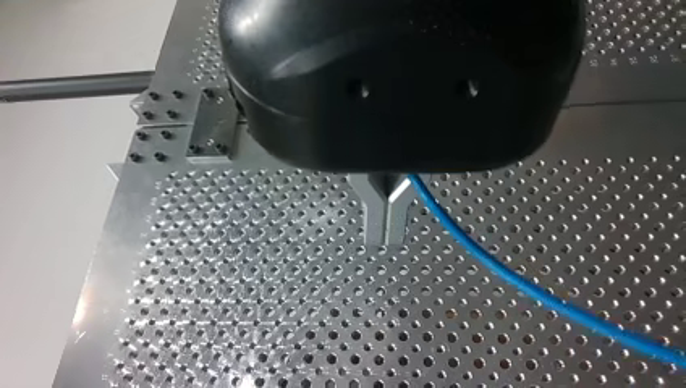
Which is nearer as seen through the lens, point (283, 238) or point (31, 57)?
point (283, 238)

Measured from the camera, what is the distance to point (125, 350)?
1.459ft

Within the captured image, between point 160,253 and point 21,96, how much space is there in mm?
385

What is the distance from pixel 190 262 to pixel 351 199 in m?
0.169

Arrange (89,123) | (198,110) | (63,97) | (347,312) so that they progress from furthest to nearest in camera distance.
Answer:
(63,97) > (89,123) > (198,110) > (347,312)

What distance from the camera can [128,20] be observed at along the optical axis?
72.1 cm

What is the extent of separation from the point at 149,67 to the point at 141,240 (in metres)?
0.287

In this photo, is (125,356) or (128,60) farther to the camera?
(128,60)

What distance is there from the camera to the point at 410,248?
1.478 ft

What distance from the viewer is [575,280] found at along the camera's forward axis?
416 mm

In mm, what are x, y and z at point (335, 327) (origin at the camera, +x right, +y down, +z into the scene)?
(-11, 102, 425)

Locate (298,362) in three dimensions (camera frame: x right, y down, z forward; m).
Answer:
(-0.042, 0.130, 0.416)

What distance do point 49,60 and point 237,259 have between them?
0.475 meters

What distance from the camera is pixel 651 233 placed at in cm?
42.6

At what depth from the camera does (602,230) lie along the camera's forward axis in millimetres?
433

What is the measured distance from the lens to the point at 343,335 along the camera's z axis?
1.382 ft

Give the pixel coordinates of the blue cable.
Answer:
(518, 280)

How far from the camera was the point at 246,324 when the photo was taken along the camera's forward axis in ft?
1.441
